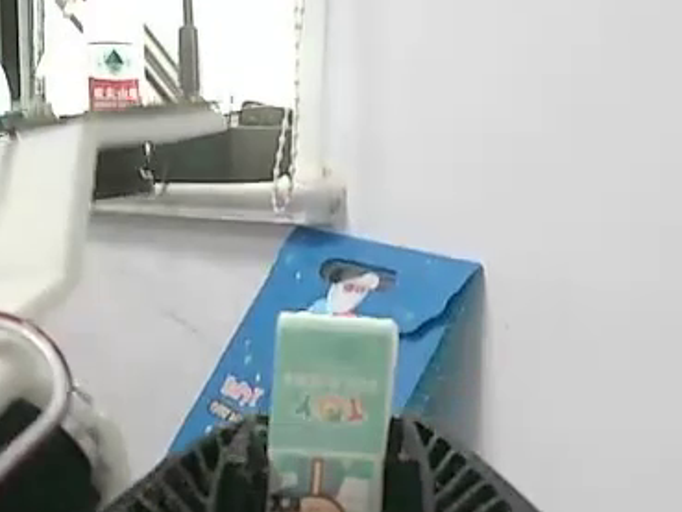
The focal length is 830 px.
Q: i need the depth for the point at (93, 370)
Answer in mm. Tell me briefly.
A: From the lens, the point at (93, 370) is about 960 mm away.
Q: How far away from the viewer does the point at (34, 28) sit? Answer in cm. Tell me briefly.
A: Relative to the camera, the point at (34, 28) sits at a depth of 154.5 cm.
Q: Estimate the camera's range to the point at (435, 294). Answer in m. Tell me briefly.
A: The camera sees the point at (435, 294) at a depth of 0.547 m.
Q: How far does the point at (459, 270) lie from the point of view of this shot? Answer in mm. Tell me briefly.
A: Relative to the camera, the point at (459, 270) sits at a depth of 548 mm.
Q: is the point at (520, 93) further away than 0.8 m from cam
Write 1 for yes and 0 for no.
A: 0
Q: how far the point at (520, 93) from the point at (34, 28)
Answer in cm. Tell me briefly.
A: A string stretched from the point at (520, 93) to the point at (34, 28) would measure 125.2 cm.
